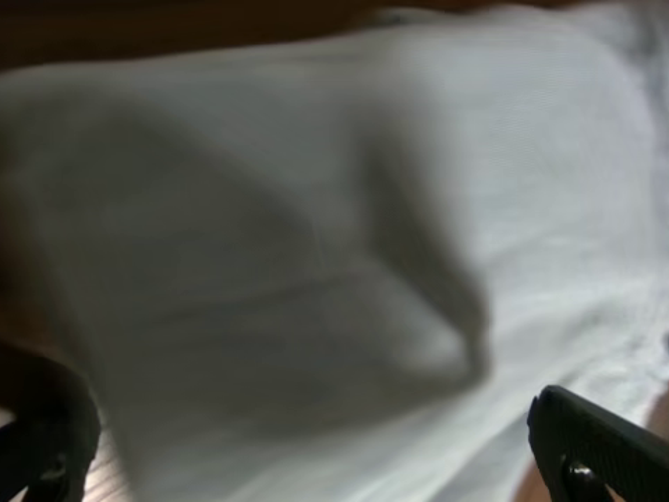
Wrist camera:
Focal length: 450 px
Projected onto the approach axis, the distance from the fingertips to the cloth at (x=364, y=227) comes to 2 in.
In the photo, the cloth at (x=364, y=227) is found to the right of the gripper.
